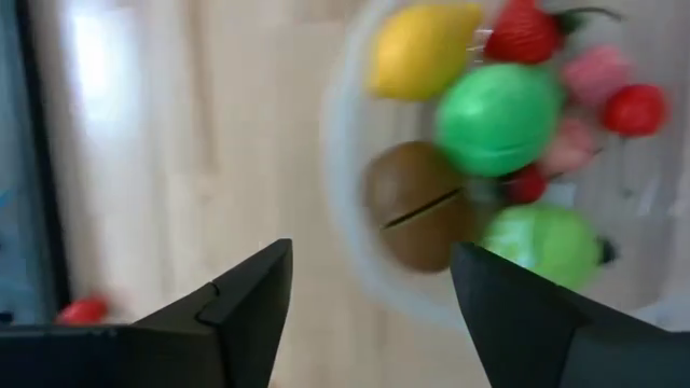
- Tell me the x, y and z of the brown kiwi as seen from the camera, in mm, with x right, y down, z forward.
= [33, 4, 164]
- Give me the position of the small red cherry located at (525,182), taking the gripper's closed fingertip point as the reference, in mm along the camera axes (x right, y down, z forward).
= [75, -26, 57]
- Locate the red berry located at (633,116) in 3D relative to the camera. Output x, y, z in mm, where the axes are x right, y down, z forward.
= [127, -36, 154]
